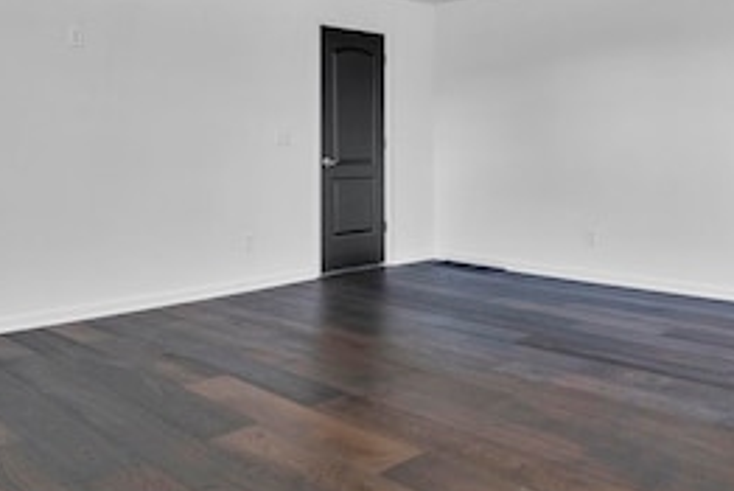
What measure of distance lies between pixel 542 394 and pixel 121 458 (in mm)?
1754

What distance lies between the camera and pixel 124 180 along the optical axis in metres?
4.94

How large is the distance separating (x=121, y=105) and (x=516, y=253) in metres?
3.50

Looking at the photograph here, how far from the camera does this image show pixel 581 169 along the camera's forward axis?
6.10 metres

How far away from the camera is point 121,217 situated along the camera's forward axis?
16.2ft

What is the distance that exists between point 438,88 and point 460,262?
1.62m

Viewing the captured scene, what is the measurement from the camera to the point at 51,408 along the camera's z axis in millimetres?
3228

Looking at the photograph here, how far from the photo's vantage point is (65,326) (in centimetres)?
457

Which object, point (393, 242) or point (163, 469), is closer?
point (163, 469)

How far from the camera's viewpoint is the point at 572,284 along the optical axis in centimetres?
602

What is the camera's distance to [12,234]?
4.45 m

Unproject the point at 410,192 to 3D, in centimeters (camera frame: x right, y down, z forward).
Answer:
(39, -52, 702)

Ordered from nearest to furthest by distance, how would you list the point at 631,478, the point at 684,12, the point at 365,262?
the point at 631,478 < the point at 684,12 < the point at 365,262

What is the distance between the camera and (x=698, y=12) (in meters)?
5.27

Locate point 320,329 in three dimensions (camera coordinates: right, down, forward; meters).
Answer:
(-0.28, 0.46, 4.58)

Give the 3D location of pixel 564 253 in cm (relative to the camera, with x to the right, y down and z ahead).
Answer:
(159, 3, 629)

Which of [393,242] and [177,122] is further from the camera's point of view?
[393,242]

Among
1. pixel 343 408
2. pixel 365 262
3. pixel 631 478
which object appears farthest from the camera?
pixel 365 262

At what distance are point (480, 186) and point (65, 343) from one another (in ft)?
12.7

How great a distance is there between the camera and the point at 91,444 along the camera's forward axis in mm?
2865

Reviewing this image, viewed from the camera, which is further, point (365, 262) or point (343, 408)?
point (365, 262)

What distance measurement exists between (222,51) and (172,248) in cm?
146

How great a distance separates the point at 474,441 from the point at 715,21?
379cm
